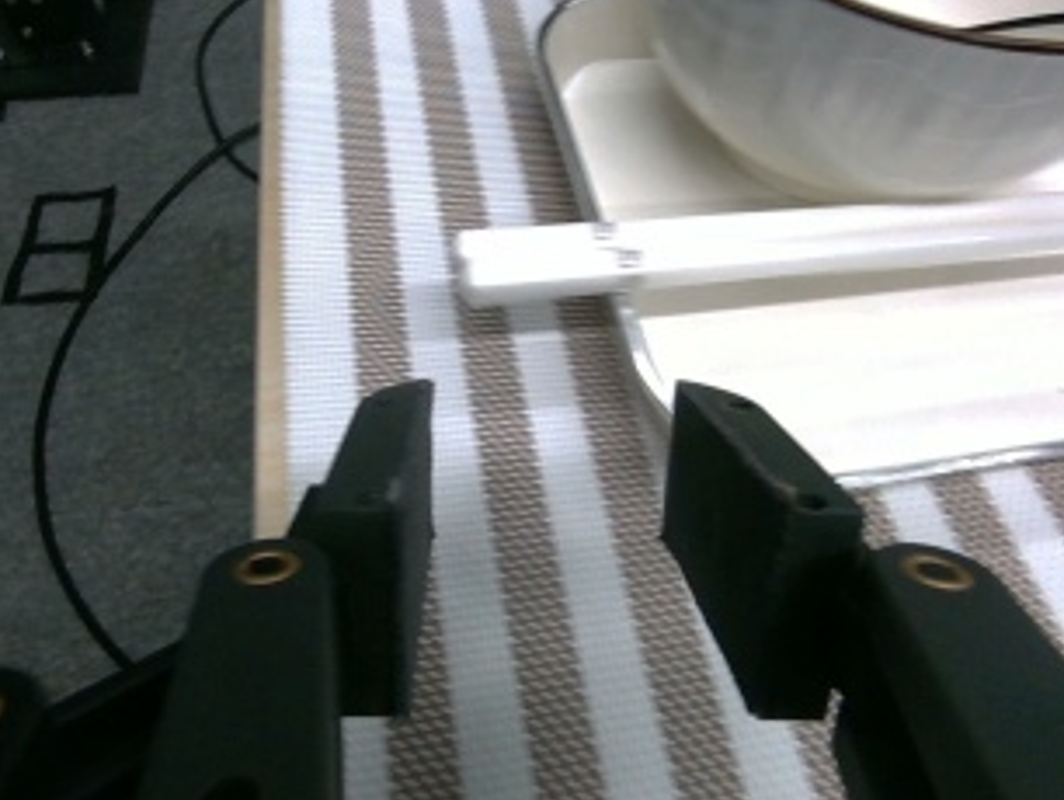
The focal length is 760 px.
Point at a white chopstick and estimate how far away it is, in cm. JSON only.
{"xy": [592, 259], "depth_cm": 14.6}
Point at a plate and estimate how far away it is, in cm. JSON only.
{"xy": [930, 370], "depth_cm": 16.6}
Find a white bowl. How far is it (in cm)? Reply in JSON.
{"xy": [867, 102], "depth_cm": 13.5}
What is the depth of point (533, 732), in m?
0.125
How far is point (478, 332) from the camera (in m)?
0.167
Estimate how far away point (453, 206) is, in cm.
18.6
